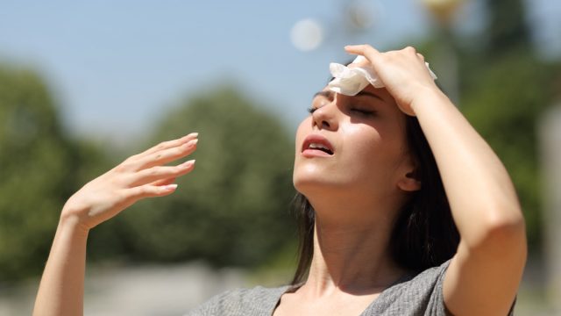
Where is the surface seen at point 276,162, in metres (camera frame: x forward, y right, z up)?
(24.52, -0.11, -0.14)

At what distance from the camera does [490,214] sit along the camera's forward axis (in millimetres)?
1997

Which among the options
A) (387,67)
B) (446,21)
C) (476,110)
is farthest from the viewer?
(476,110)

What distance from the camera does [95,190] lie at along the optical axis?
2.58 meters

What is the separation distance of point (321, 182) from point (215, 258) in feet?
71.0

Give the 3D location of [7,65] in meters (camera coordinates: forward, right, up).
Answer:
(24.45, -7.80, 2.64)

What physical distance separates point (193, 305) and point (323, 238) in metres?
25.6

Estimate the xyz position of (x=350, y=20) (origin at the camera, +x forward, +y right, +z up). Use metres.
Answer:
(15.64, 1.27, 2.51)

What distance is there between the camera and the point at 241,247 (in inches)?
958

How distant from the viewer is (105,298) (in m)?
30.2

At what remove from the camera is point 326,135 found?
2.63m

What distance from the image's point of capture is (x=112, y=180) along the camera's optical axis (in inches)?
102

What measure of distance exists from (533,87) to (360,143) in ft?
122

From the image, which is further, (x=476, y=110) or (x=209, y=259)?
(x=476, y=110)

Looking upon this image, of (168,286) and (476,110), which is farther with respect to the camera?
(476,110)

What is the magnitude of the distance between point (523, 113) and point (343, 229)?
1391 inches

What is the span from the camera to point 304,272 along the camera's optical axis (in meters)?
3.03

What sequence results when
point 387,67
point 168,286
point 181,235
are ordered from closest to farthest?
point 387,67
point 181,235
point 168,286

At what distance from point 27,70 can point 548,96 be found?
2218cm

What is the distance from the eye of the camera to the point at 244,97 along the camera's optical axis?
81.9 feet

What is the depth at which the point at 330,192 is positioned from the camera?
8.46 feet

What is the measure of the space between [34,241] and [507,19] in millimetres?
36570

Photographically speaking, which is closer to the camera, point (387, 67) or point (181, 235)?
point (387, 67)
